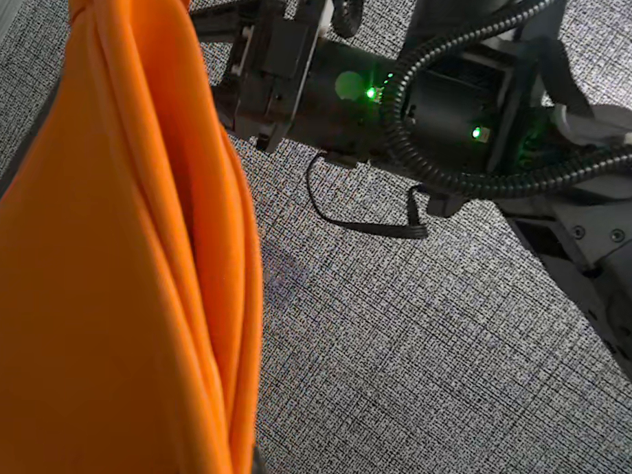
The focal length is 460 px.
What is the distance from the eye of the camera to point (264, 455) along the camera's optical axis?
607 millimetres

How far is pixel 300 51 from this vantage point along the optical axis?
23.6cm

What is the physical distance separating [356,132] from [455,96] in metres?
0.052

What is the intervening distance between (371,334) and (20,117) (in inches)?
20.69

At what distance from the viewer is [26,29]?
1.728 feet

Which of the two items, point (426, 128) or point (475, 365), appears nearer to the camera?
point (426, 128)

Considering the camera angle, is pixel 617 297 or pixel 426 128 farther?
pixel 617 297

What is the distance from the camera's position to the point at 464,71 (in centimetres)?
26.6

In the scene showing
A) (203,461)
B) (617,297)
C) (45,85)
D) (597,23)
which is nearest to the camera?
(203,461)

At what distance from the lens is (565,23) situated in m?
0.585

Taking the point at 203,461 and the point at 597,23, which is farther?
the point at 597,23

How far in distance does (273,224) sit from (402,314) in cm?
18.6

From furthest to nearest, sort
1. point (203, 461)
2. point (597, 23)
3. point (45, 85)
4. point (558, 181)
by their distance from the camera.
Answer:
1. point (597, 23)
2. point (45, 85)
3. point (558, 181)
4. point (203, 461)

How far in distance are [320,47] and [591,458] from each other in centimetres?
59.2

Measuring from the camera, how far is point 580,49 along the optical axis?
590 mm

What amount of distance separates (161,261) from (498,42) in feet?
0.811

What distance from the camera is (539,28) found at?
10.36 inches

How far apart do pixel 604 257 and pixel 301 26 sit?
191 mm

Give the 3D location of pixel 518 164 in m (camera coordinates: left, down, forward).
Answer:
(-0.098, -0.035, 0.260)

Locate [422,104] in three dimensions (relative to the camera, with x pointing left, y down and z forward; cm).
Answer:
(-5.3, -6.6, 25.7)

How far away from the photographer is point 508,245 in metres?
0.605

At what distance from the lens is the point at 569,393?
0.626m

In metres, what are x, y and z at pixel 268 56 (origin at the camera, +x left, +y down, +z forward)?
(0.025, -0.087, 0.233)
